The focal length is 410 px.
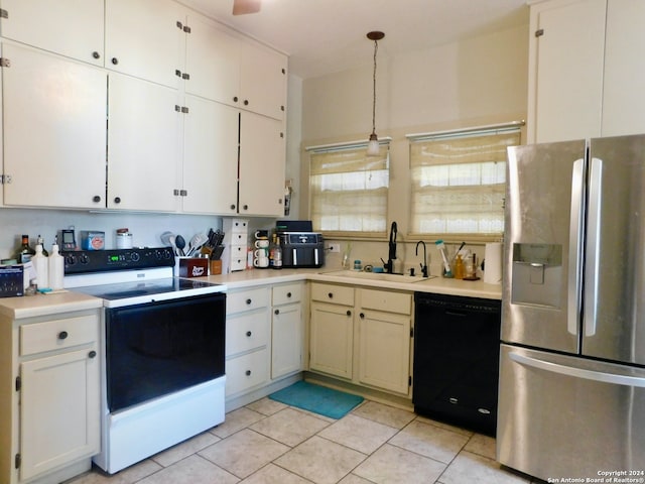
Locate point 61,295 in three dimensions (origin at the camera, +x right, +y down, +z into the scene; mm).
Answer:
(-1310, 271, 2078)

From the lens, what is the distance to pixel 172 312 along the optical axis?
2.31 metres

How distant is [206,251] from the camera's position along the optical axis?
3152 millimetres

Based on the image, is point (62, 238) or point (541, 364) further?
point (62, 238)

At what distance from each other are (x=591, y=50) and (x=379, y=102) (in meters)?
1.64

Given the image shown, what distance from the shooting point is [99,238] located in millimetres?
2584

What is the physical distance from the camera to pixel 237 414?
2.80 m

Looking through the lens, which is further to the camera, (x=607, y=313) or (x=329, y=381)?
(x=329, y=381)

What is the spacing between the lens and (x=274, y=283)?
3.06m

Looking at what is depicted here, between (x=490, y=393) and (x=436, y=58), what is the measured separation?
2540 millimetres

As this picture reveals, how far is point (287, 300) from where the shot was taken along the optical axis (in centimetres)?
318

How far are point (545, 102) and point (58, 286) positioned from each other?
9.86 feet

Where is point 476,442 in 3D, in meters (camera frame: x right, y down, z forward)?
(0.93, 1.21, 2.49)

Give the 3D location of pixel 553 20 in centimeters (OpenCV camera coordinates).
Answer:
(141, -135, 252)

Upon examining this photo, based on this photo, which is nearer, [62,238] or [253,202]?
[62,238]

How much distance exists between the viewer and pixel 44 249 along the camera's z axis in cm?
239

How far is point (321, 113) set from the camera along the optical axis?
4.04 m

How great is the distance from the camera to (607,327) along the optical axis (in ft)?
6.22

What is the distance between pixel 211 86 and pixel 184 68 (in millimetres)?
228

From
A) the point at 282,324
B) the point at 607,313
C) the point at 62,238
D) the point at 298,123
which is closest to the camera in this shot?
the point at 607,313

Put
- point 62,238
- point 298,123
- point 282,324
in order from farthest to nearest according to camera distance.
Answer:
point 298,123, point 282,324, point 62,238

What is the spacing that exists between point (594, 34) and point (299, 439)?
294 cm

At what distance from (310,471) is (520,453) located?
3.57 feet
